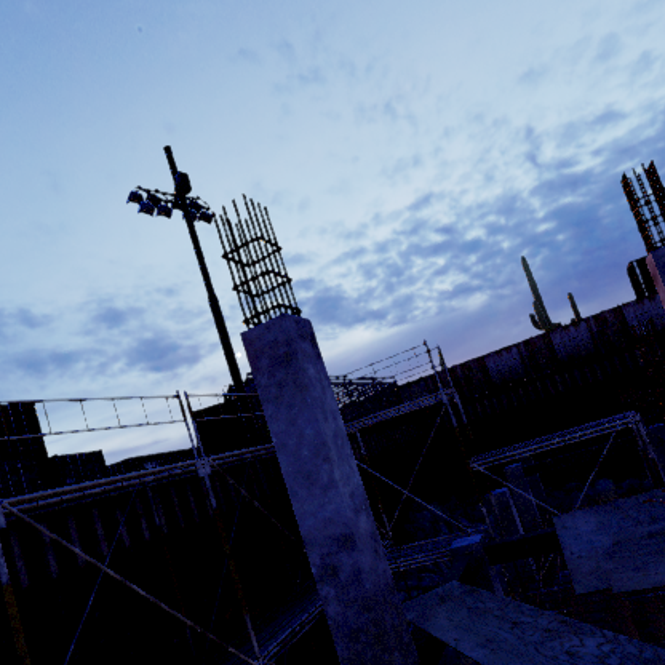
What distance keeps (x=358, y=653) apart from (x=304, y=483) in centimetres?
182

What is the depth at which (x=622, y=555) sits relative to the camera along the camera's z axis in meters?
6.29

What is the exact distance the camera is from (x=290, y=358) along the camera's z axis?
5532 mm

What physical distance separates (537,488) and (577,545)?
16.4 metres

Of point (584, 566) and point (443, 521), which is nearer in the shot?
point (584, 566)

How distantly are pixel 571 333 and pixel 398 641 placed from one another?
90.4ft

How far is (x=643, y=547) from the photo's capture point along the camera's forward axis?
6.32m

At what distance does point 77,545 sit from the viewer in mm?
8714

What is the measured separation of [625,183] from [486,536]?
8.77m

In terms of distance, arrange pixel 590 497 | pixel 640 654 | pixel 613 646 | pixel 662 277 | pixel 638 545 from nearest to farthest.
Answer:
pixel 640 654
pixel 613 646
pixel 638 545
pixel 662 277
pixel 590 497

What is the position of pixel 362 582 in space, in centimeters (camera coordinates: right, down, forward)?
(31, 257, 494)

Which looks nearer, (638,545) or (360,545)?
(360,545)

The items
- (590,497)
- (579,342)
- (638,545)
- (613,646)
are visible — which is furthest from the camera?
(579,342)

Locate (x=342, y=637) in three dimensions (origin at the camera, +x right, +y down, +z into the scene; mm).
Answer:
(112, 3182, 4968)

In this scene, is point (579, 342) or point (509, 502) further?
point (579, 342)

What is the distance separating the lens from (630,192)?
8970 millimetres

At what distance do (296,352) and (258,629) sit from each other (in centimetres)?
878

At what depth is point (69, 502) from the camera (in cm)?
898

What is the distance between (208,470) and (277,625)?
4.11 m

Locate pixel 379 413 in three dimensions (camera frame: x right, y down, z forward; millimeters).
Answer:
(1304, 2236, 13559)

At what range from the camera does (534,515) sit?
17760mm

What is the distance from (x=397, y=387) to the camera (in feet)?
102

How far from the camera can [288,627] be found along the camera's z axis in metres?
10.4
